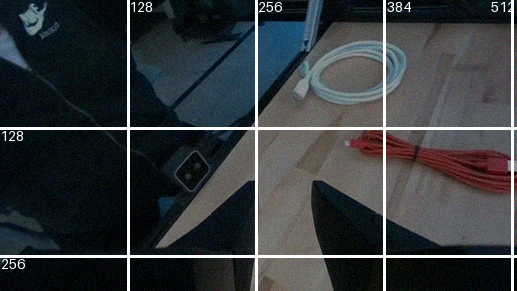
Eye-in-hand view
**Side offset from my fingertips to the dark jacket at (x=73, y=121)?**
left by 11.2 inches

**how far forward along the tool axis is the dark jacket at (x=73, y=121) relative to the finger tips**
around 10.4 inches

